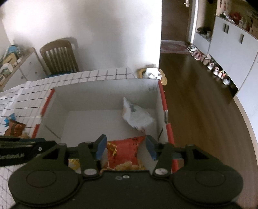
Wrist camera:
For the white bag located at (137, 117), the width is 8.0cm.
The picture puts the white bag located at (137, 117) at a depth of 28.1cm.
